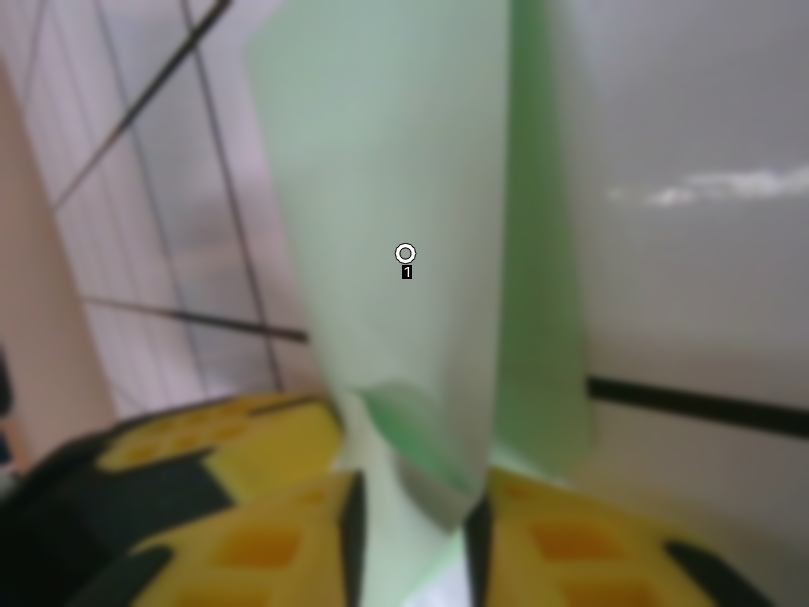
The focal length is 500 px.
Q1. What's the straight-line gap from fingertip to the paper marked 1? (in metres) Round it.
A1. 0.05

